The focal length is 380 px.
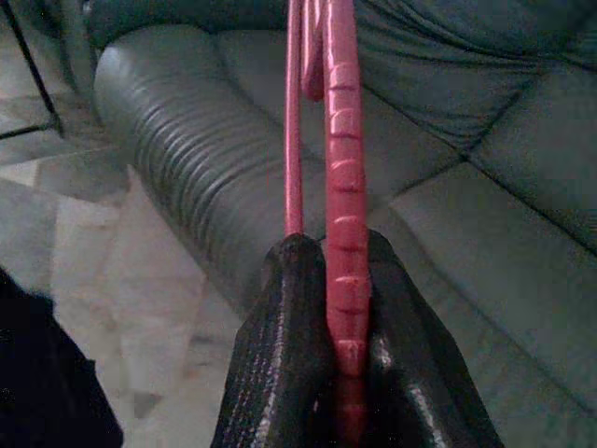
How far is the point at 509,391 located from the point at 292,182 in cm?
46.5

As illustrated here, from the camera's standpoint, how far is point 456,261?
1.835ft

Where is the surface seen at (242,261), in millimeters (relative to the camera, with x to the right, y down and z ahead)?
(-77, 60, 526)

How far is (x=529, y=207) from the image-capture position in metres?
0.708

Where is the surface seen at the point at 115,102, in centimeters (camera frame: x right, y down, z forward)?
(-31.6, -20.1, 65.4)

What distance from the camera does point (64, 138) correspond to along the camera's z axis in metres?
1.055

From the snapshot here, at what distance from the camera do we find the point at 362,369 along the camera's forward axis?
0.197 ft

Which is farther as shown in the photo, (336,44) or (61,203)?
(61,203)

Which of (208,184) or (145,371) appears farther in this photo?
(145,371)

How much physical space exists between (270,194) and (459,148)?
1.561 ft

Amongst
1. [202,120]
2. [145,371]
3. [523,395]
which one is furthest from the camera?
[145,371]

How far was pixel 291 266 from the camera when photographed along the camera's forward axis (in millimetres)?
69

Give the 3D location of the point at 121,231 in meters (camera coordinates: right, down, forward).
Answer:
(-0.427, 0.031, 0.918)

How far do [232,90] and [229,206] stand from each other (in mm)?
252

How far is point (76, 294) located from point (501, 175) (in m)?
0.916

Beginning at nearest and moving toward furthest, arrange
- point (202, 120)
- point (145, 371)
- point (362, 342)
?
point (362, 342) < point (202, 120) < point (145, 371)

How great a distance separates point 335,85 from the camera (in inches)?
2.78

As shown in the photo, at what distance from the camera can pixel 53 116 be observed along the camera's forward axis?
3.541 ft

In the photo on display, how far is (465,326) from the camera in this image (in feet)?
1.575

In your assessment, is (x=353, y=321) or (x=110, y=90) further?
(x=110, y=90)

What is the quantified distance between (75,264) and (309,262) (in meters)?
0.928

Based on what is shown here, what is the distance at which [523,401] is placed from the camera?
43.8 cm

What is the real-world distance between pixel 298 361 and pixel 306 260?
0.83 inches
